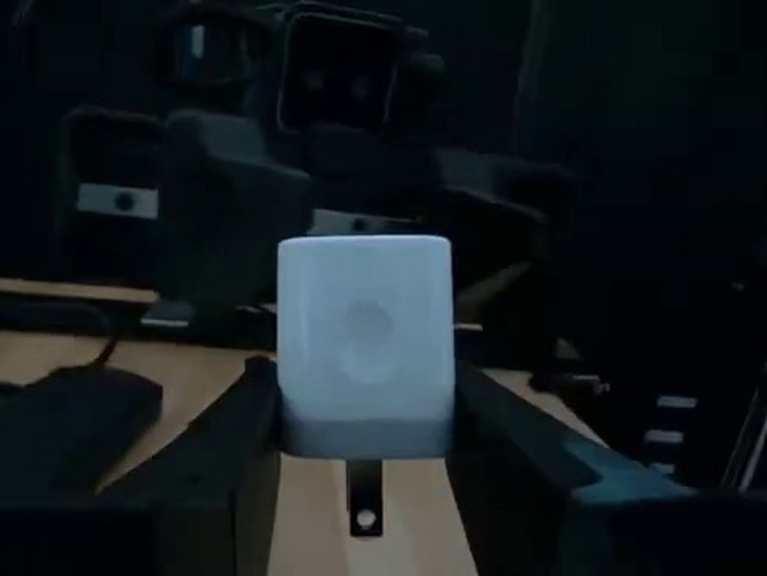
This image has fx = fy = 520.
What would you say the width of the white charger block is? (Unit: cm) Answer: 3.1
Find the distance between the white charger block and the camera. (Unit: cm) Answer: 9.3
